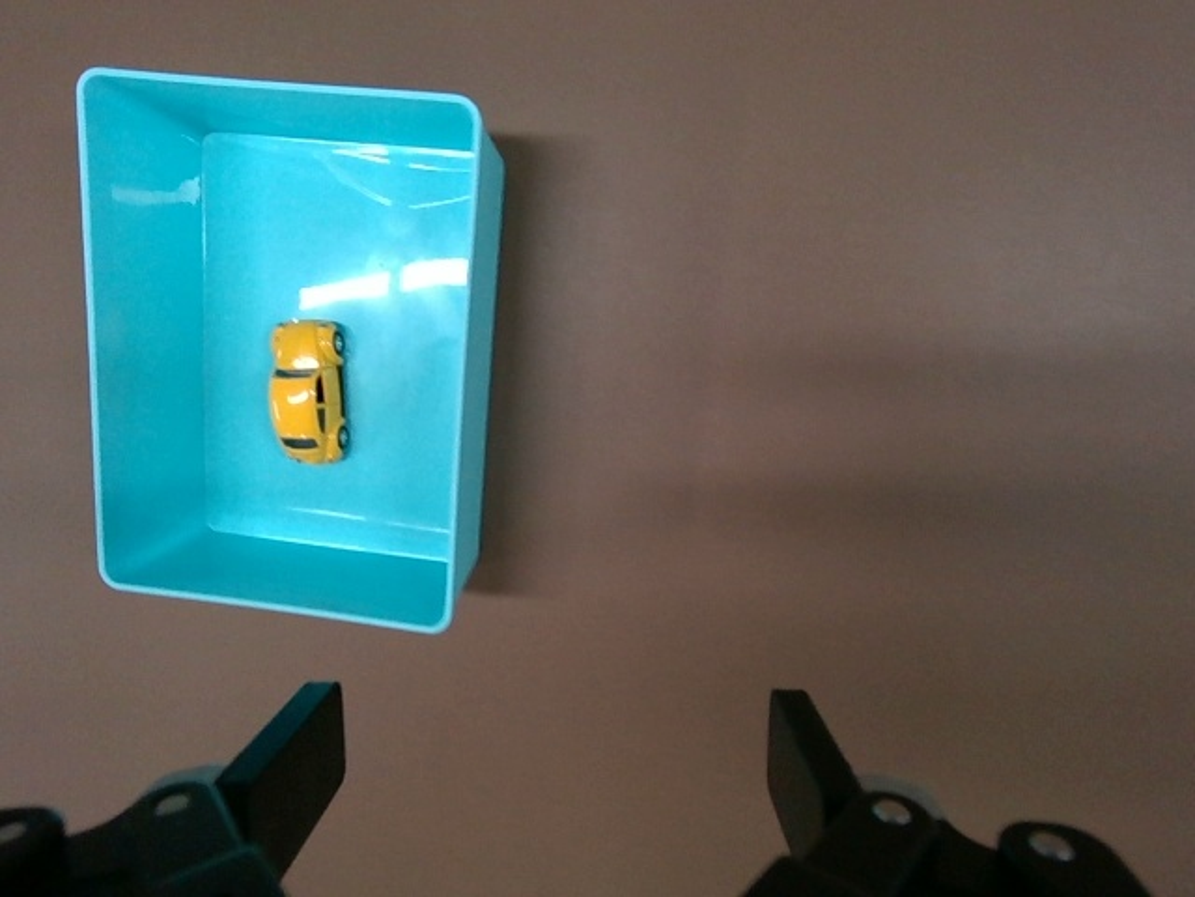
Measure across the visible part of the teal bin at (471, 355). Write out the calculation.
True size: about 32.2 cm
Edge pixels: (258, 606), (294, 84)
Size in pixels = sqrt((294 - 258)^2 + (606 - 84)^2) = 523 px
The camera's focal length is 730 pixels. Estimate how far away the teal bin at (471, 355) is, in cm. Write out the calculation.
Depth = focal length * true size / size in pixels = 730 * 32.2 / 523 = 44.9 cm
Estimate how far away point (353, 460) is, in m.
0.550
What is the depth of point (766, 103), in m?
0.476
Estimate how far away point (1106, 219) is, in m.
0.470
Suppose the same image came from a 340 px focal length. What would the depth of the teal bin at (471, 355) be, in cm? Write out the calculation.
Depth = focal length * true size / size in pixels = 340 * 32.2 / 523 = 20.9 cm
